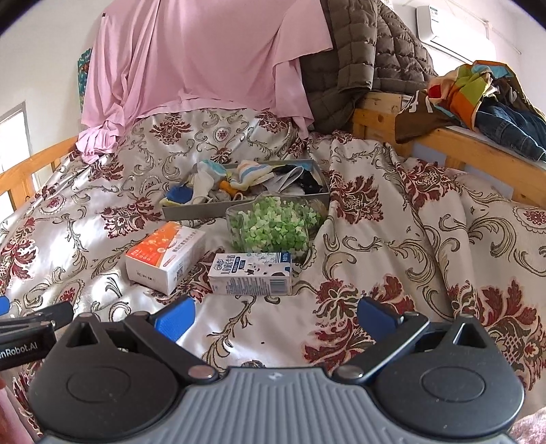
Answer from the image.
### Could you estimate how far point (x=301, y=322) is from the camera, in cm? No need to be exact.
~30 cm

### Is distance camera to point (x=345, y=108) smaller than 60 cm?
No

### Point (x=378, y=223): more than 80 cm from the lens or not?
No

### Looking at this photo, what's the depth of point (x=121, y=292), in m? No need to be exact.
~0.32 m

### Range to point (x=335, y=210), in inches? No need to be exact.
~18 in

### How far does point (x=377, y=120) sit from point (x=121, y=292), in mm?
~811 mm

